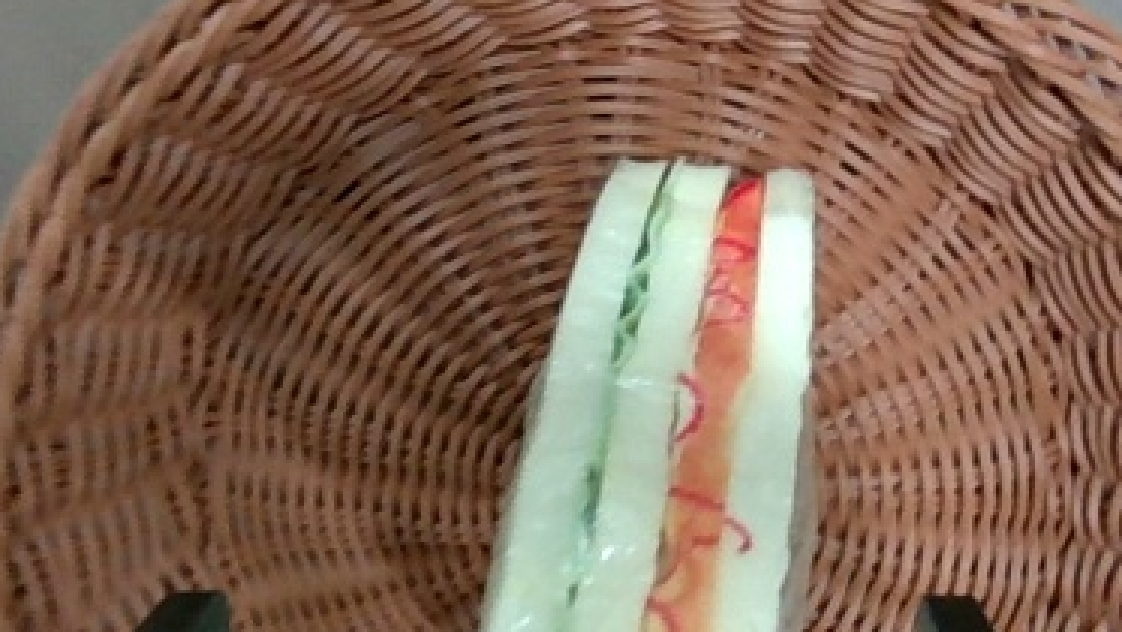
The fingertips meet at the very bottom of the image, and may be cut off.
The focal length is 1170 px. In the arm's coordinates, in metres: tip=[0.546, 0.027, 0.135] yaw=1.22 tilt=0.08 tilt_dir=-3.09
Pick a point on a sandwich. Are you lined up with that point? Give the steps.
Sandwich: at (663, 498)
Spot straight below the gripper: (606, 517)
Offset right in the image ≈ 0.010 m
Offset up in the image ≈ 0.002 m
Image right, in the arm's axes = (cos(yaw), sin(yaw)) = (cos(1.22), sin(1.22)) = (0.344, 0.939)
Image up, in the arm's axes = (-sin(yaw), cos(yaw)) = (-0.939, 0.344)
Move = offset right * image right + offset up * image up = 0.010 * (0.344, 0.939) + 0.002 * (-0.939, 0.344) = (0.002, 0.010) m
Goal = tip + move = (0.546, 0.027) + (0.002, 0.010) = (0.548, 0.037) m
Distance to move = sqrt(0.002^2 + 0.010^2) = 0.010 m
Lined up (within 0.02 m)? 0.010 < 0.02, so yes
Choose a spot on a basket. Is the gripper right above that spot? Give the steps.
Basket: at (275, 317)
Spot straight below the gripper: (606, 517)
Offset right in the image ≈ -0.088 m
Offset up in the image ≈ 0.022 m
Image right, in the arm's axes = (cos(yaw), sin(yaw)) = (cos(1.22), sin(1.22)) = (0.344, 0.939)
Image up, in the arm's axes = (-sin(yaw), cos(yaw)) = (-0.939, 0.344)
Move = offset right * image right + offset up * image up = -0.088 * (0.344, 0.939) + 0.022 * (-0.939, 0.344) = (-0.051, -0.075) m
Goal = tip + move = (0.546, 0.027) + (-0.051, -0.075) = (0.495, -0.048) m
Distance to move = sqrt((-0.051)^2 + (-0.075)^2) = 0.091 m
Lined up (within 0.02 m)? 0.091 >= 0.02, so no
